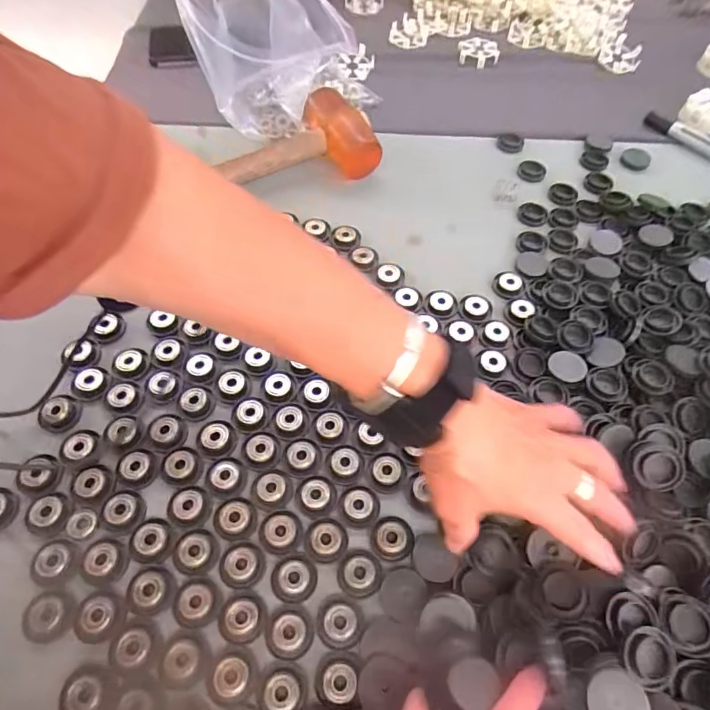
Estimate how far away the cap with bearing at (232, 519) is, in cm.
37.3
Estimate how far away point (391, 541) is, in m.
0.366
